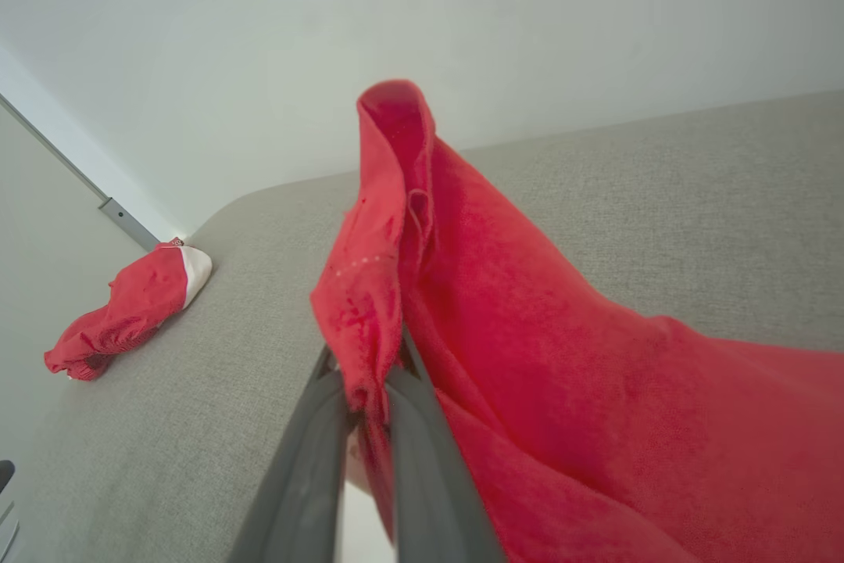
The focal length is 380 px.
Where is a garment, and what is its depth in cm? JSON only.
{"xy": [155, 286], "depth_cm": 39.8}
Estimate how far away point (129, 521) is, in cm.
26.2
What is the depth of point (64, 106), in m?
0.859
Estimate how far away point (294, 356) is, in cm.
27.2
